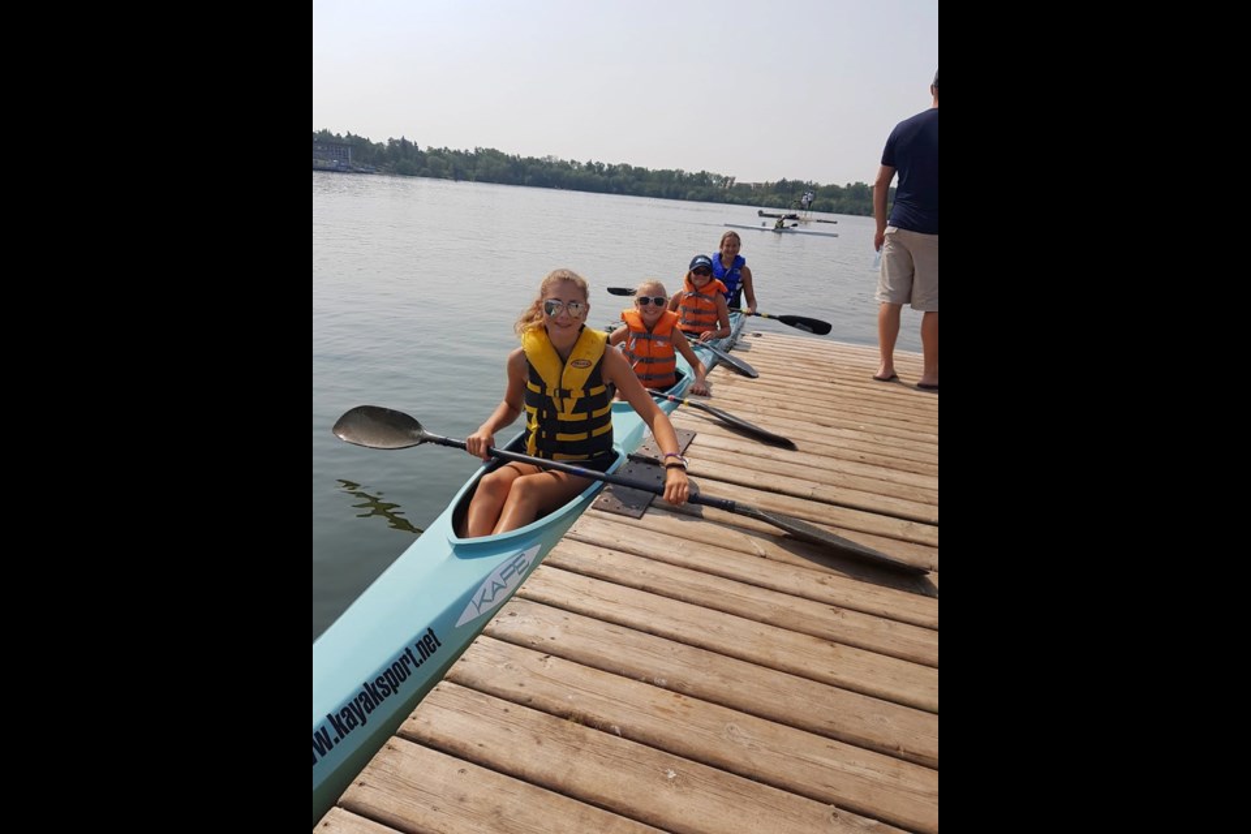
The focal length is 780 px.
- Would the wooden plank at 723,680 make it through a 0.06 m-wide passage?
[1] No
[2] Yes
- 1
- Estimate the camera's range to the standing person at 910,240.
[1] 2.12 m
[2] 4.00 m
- 2
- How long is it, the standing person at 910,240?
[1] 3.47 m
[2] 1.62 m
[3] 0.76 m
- 2
